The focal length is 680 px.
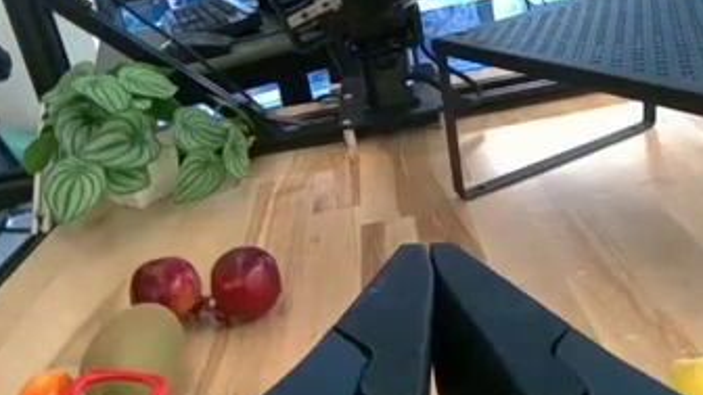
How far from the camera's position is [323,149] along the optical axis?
29.73 inches

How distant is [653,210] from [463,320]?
0.456 m

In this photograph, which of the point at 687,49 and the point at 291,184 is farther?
the point at 291,184

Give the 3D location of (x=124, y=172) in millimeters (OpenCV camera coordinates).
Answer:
(-206, -24, 629)

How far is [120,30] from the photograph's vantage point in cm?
74.8

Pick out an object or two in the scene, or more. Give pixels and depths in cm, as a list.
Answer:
- table (611, 224): 48.1 cm

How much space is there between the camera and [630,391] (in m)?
0.061

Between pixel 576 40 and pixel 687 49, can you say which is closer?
pixel 687 49

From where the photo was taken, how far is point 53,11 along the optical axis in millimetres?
723

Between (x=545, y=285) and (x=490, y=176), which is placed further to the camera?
(x=490, y=176)

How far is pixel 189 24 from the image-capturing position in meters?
1.216

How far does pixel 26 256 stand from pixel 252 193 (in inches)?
8.44

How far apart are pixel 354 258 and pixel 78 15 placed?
0.427m

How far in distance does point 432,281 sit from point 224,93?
68.6 cm

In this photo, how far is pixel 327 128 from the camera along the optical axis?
761 mm

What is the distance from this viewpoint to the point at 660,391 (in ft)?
0.204

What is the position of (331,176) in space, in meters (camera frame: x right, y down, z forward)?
(-0.018, -0.022, 0.676)

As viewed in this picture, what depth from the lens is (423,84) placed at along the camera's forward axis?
2.595ft
